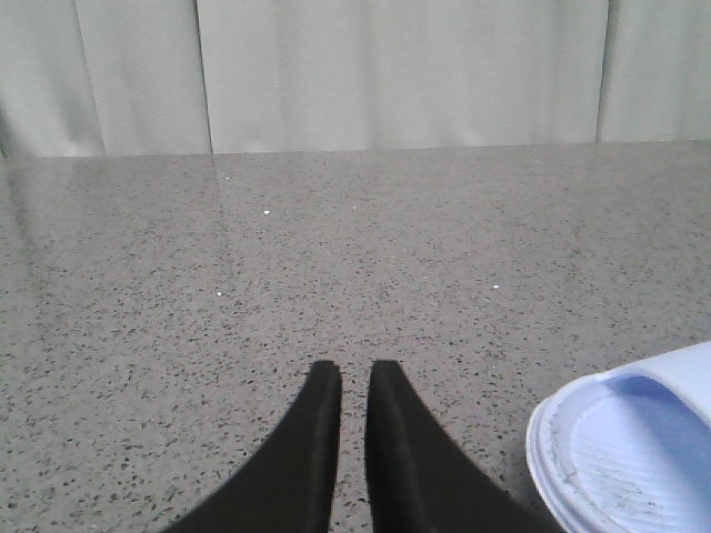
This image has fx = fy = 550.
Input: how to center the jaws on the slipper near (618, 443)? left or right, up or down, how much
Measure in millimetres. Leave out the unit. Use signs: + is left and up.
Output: [-89, -56]
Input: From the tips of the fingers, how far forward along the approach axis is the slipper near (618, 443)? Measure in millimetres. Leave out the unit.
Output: 52
